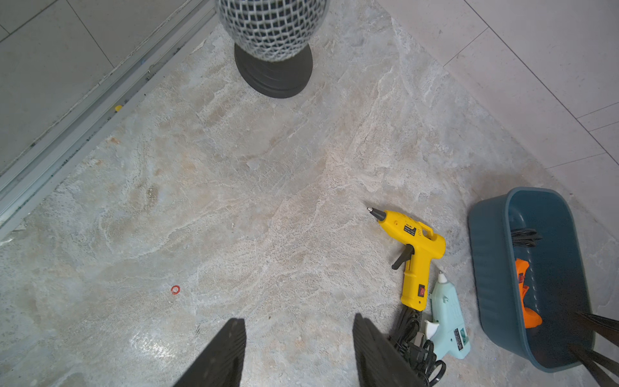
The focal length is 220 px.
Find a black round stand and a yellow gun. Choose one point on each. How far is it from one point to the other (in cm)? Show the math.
Black round stand: at (278, 79), depth ≈ 29.5 cm
Yellow gun: at (424, 249), depth ≈ 31.4 cm
Gap across the image ≈ 30.4 cm
Depth gap = 31.4 - 29.5 = 1.9 cm
Straight-line distance = sqrt(gap across the image^2 + depth gap^2) = sqrt(30.4^2 + 1.9^2) = 30.5 cm
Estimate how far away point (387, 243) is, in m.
0.323
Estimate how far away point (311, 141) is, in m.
0.312
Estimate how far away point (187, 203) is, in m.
0.254
